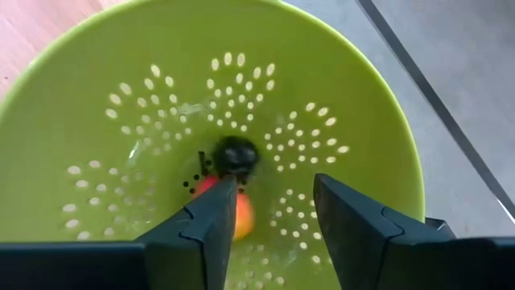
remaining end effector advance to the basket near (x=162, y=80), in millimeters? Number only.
32

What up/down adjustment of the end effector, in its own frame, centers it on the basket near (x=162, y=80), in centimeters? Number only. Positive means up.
4.0

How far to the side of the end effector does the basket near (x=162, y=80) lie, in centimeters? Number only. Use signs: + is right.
-5.5

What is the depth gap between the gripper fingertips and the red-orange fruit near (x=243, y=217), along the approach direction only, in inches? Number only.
1.1

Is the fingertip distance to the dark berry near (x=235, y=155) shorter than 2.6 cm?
no

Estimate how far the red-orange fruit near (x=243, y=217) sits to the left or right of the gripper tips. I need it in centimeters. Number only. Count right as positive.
-1.7

